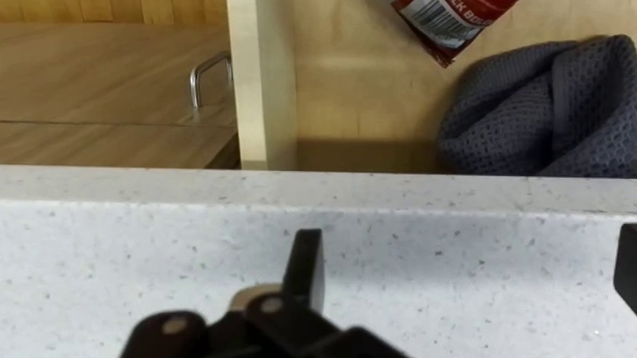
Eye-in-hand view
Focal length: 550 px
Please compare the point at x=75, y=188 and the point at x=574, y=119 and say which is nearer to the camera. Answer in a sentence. For the point at x=75, y=188 versus the point at x=574, y=119, closer to the camera is the point at x=75, y=188.
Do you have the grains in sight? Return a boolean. False
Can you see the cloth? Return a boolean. True
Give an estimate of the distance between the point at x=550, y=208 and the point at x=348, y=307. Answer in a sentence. distance from the point at x=550, y=208 to the point at x=348, y=307 is roughly 88 mm
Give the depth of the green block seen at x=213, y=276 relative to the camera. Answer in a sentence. I don't see a green block.
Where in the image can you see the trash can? I don't see the trash can anywhere in the frame.
